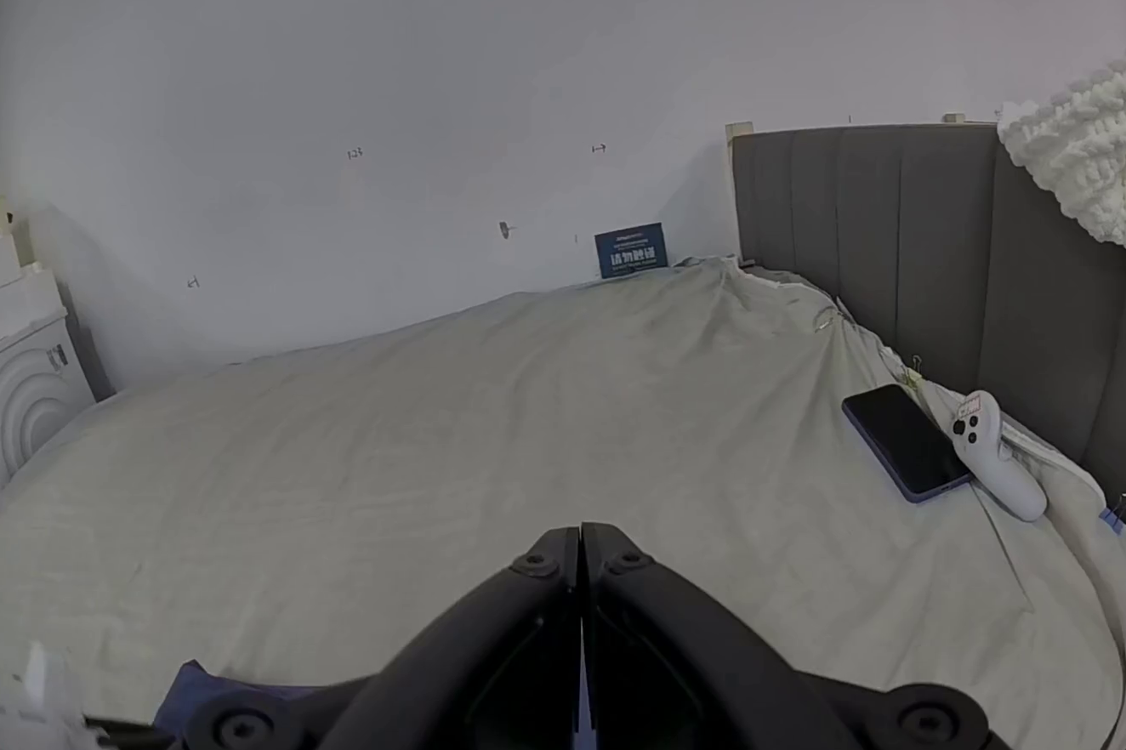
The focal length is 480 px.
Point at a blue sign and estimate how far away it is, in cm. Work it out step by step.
Location: (626, 249)
Edges: (599, 257), (664, 244)
Size in pixels = sqrt((664 - 599)**2 + (257 - 244)**2) = 66 px
Physical size ~ 17.4 cm
Distance = focal length * physical size / size in pixels = 480 * 17.4 / 66 = 126.5 cm
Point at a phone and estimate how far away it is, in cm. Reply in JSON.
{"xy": [915, 453], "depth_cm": 39.1}
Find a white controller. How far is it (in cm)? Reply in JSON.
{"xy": [977, 422], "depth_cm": 33.7}
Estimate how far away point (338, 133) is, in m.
1.064
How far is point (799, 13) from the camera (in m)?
1.067
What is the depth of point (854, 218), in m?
0.623
